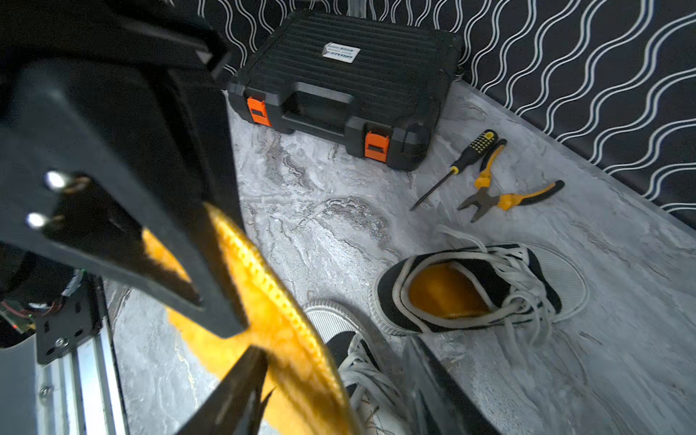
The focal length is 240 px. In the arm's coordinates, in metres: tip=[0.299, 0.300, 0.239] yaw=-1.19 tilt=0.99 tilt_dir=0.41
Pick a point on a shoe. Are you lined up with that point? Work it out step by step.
Shoe: at (479, 286)
Where the gripper would land if lowered straight down: (338, 351)
Offset right in the picture ≈ 0.145 m
Offset up in the picture ≈ 0.065 m
Picture right, in the arm's axes = (cos(yaw), sin(yaw)) = (cos(-1.19), sin(-1.19)) = (0.372, -0.928)
Picture up, in the arm's axes = (-sin(yaw), cos(yaw)) = (0.928, 0.372)
Move = offset right × picture right + offset up × picture up = 0.145 × (0.372, -0.928) + 0.065 × (0.928, 0.372) = (0.114, -0.110) m
Goal = tip + move = (0.299, 0.300) + (0.114, -0.110) = (0.413, 0.190) m
Distance to move = √(0.114² + (-0.110)²) = 0.158 m
Lined up (within 0.02 m)? 0.158 ≥ 0.02, so no
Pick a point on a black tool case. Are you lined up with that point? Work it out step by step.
Black tool case: at (371, 103)
Where the gripper would land if lowered straight down: (338, 351)
Offset right in the picture ≈ 0.045 m
Offset up in the picture ≈ 0.327 m
Picture right, in the arm's axes = (cos(yaw), sin(yaw)) = (cos(-1.19), sin(-1.19)) = (0.372, -0.928)
Picture up, in the arm's axes = (-sin(yaw), cos(yaw)) = (0.928, 0.372)
Move = offset right × picture right + offset up × picture up = 0.045 × (0.372, -0.928) + 0.327 × (0.928, 0.372) = (0.320, 0.080) m
Goal = tip + move = (0.299, 0.300) + (0.320, 0.080) = (0.619, 0.380) m
Distance to move = √(0.320² + 0.080²) = 0.330 m
Lined up (within 0.02 m)? 0.330 ≥ 0.02, so no
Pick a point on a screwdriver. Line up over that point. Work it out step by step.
Screwdriver: at (482, 144)
Where the gripper would land if lowered straight down: (338, 351)
Offset right in the picture ≈ 0.225 m
Offset up in the picture ≈ 0.284 m
Picture right, in the arm's axes = (cos(yaw), sin(yaw)) = (cos(-1.19), sin(-1.19)) = (0.372, -0.928)
Picture up, in the arm's axes = (-sin(yaw), cos(yaw)) = (0.928, 0.372)
Move = offset right × picture right + offset up × picture up = 0.225 × (0.372, -0.928) + 0.284 × (0.928, 0.372) = (0.347, -0.103) m
Goal = tip + move = (0.299, 0.300) + (0.347, -0.103) = (0.646, 0.197) m
Distance to move = √(0.347² + (-0.103)²) = 0.362 m
Lined up to begin with (within 0.02 m)? 0.362 ≥ 0.02, so no
